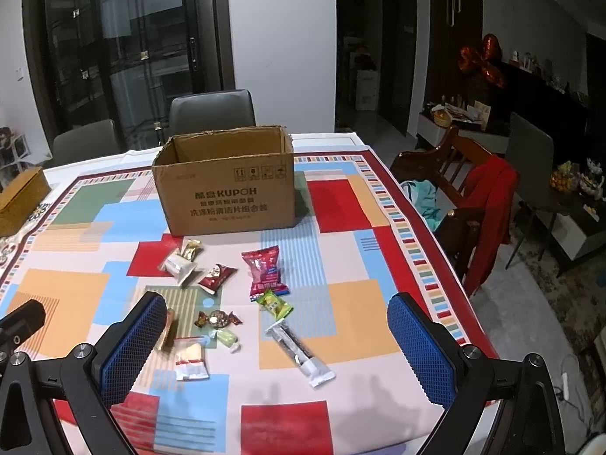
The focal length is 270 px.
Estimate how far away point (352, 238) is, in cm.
47.2
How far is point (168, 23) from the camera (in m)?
1.256
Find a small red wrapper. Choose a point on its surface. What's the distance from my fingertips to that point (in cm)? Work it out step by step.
Where the fingertips would meet: pixel (279, 287), depth ≈ 12.9 cm
Small red wrapper: pixel (220, 272), depth ≈ 40.2 cm
Ahead = object depth - fingertip depth = 40.2 - 12.9 = 27.3 cm
Right of the fingertips ≈ -8.8 cm
Down from the fingertips ≈ 5.4 cm
Distance = √(ahead² + right² + down²) = √(27.3² + (-8.8)² + 5.4²) = 29.2 cm
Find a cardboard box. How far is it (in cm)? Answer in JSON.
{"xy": [218, 181], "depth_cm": 42.4}
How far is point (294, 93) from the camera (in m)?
1.497
